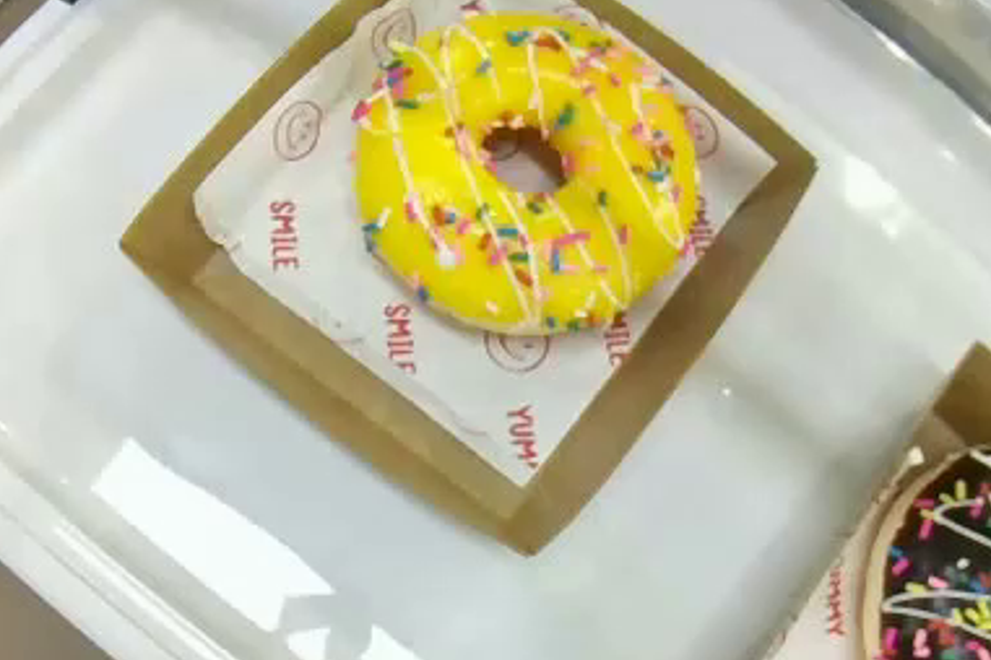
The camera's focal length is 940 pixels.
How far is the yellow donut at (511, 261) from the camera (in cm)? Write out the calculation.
Real size ≈ 8.8 cm
Edge pixels: (357, 178), (695, 166)
Apparent size = √((695 - 357)² + (178 - 166)²) = 338 px
Depth = focal length × real size / apparent size = 940 × 8.8 / 338 = 24.5 cm
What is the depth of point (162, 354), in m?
0.245
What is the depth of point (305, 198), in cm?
25.5
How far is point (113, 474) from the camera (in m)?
0.239
